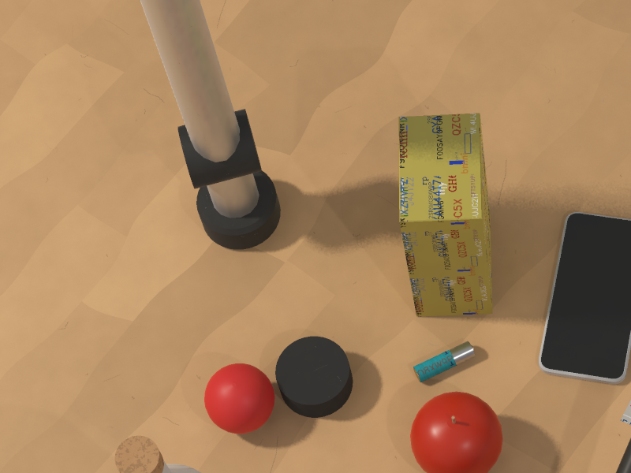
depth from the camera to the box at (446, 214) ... 1.60 meters.
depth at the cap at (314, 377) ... 1.71 meters.
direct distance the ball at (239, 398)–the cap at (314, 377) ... 0.07 meters.
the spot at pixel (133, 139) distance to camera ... 1.87 meters.
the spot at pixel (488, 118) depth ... 1.83 meters.
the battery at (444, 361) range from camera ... 1.72 meters.
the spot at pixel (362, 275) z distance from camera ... 1.78 meters.
